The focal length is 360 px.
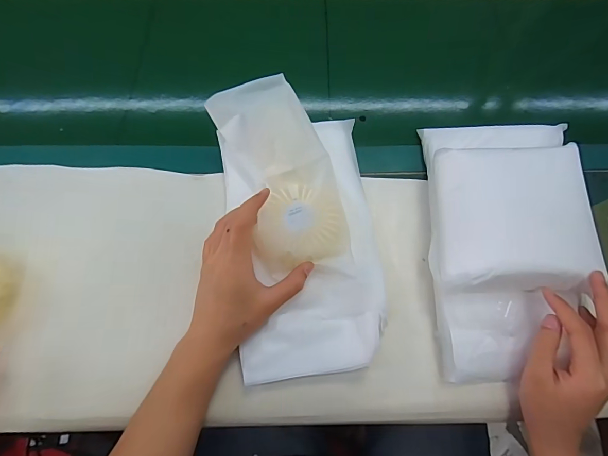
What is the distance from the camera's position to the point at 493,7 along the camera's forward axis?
951 mm

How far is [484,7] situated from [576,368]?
40.67 inches

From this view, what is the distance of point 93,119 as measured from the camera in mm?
503

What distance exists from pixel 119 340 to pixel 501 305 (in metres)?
0.450

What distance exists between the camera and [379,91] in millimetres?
1257

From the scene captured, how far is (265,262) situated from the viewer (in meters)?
0.359

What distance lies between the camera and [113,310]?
474 mm

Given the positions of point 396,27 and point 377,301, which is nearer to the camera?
point 377,301

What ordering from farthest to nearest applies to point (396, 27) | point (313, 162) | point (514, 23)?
1. point (396, 27)
2. point (514, 23)
3. point (313, 162)

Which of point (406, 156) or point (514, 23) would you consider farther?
point (514, 23)

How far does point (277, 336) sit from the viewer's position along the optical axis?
1.158ft

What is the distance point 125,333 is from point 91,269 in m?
0.095

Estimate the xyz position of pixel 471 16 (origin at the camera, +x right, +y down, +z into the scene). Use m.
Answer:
(0.487, -0.614, 0.995)

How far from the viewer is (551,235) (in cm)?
33.4

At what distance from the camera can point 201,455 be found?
526mm

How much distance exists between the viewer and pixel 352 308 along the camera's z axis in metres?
0.347

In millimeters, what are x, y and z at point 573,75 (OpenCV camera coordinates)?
(670, -378, 843)

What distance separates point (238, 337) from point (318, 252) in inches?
4.18

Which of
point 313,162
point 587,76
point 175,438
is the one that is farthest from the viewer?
point 587,76

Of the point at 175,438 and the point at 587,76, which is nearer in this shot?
the point at 175,438

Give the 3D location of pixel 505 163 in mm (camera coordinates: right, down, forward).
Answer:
(208, -66, 359)

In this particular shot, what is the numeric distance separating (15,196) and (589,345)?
1.972 ft

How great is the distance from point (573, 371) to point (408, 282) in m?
0.157
